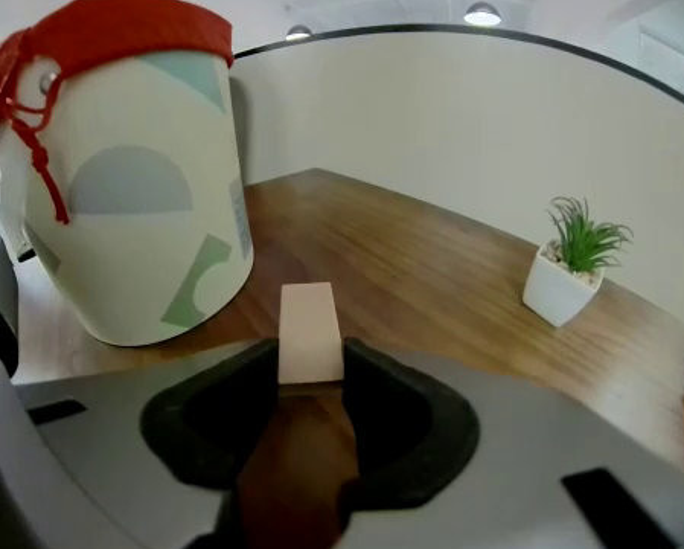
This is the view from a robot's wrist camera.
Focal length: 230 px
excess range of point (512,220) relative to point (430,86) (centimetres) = 5.9
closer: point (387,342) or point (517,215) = point (387,342)
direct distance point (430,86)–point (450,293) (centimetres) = 31.1
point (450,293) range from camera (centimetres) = 18.6
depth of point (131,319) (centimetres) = 11.0
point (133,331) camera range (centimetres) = 11.6
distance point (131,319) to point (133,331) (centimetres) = 1.2
